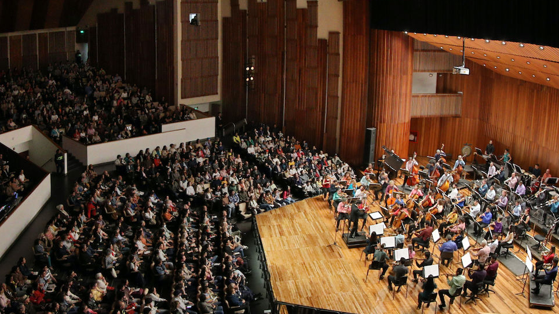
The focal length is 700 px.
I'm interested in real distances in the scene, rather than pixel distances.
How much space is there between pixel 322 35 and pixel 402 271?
9058 millimetres

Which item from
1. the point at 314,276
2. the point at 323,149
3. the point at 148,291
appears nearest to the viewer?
the point at 148,291

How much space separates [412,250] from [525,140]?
19.3 ft

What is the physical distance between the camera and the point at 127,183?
43.5 ft

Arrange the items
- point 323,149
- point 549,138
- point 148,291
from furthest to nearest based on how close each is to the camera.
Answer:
point 323,149, point 549,138, point 148,291

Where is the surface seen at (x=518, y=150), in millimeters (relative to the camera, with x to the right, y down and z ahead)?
(5235, -147, 15876)

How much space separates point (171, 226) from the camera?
37.1 feet

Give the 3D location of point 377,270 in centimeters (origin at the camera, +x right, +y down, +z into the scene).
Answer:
(145, 169, 1064)

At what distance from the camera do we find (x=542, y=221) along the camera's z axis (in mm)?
11736

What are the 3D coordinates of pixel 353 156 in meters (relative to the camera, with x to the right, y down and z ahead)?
(1.77, -0.02, 17.08)

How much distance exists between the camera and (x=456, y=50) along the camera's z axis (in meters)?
15.0

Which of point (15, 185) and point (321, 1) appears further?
point (321, 1)

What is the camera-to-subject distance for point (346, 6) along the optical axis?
16.9 m

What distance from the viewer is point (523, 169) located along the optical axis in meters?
15.4

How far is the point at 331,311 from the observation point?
9070 millimetres

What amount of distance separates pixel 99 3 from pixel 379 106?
960cm

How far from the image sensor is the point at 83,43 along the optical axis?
21681 millimetres

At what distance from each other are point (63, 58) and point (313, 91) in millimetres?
8772

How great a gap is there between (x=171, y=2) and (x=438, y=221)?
10.3 metres

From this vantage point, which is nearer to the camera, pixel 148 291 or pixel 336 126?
pixel 148 291

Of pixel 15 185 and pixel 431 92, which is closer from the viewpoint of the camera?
pixel 15 185

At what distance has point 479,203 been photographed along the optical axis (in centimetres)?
1230

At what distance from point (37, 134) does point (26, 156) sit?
587 mm
